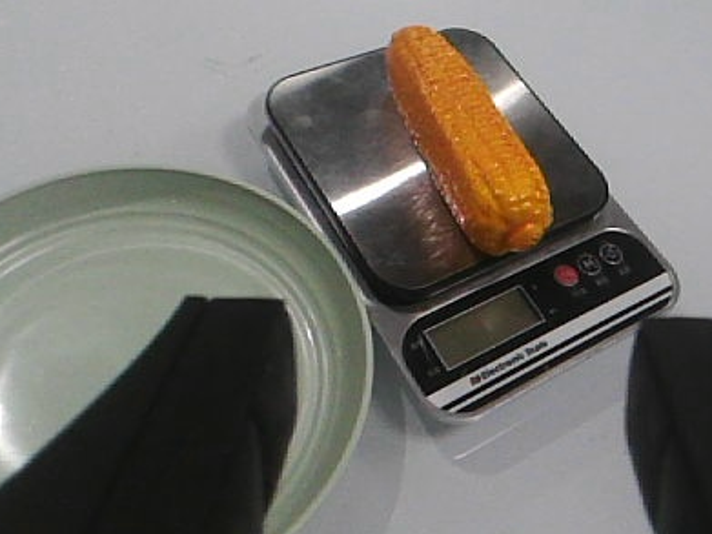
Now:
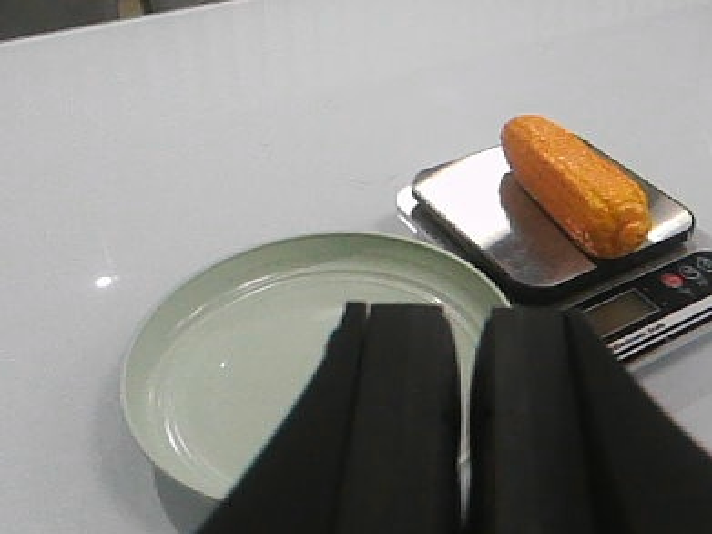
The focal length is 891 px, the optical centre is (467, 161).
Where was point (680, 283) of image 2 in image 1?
[575, 280]
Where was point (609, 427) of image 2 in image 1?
on the gripper
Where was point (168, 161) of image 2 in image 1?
out of view
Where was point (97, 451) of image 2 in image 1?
out of view
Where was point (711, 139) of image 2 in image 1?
[651, 40]
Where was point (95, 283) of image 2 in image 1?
out of view
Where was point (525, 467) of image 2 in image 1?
on the gripper
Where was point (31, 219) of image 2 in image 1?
out of view
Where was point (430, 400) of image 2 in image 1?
on the gripper
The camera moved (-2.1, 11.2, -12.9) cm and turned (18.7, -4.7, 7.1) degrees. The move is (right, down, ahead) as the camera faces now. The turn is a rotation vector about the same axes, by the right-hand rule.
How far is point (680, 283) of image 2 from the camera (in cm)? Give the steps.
Match in image 1: (575, 280)
Lens distortion: small
Corrected for the turn = (575, 280) rotated by (-18.7, 4.7, -7.1) degrees = (701, 583)
Parallax in y = 583 − 283 = 300 px
Pixels from centre = 583 − 161 = 422 px
Depth = (focal length × move down − pixels from centre × move ahead) ÷ parallax = (891 × 11.2 − 422 × (-12.9)) ÷ 300 = (9979.2 − (-5443.8)) ÷ 300 = 15423 ÷ 300 = 51.4 cm
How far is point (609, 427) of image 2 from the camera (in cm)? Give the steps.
Match in image 1: it moves with the camera, so can't triangulate
Depth by eye ≈ 8.5 cm
